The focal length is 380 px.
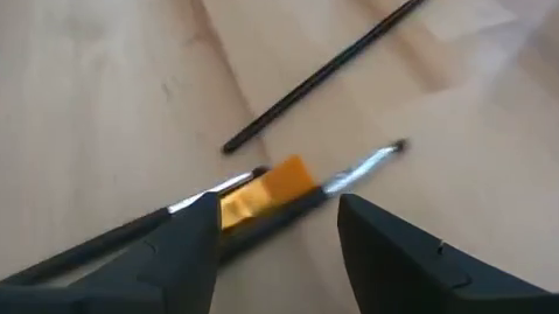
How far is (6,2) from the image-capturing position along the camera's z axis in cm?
21.0

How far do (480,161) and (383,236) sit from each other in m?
0.079

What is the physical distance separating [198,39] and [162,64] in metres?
0.023

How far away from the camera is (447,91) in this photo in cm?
15.9

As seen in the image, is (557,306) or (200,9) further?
(200,9)

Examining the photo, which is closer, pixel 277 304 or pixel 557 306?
pixel 557 306

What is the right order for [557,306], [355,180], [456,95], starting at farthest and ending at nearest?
1. [456,95]
2. [355,180]
3. [557,306]

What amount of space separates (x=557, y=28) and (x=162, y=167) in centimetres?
18.3

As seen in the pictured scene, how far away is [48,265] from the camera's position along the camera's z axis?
4.61 inches

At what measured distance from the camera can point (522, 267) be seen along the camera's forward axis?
118 millimetres

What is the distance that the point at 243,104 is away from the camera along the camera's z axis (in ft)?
0.518

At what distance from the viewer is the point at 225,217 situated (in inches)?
4.80

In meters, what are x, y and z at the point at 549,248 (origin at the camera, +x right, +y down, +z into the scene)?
(0.082, 0.028, 0.121)

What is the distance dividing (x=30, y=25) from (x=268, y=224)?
0.179 m

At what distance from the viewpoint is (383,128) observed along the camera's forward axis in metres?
0.149

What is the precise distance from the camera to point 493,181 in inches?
5.30

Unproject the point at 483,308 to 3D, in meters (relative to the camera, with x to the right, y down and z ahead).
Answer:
(0.027, 0.020, 0.053)
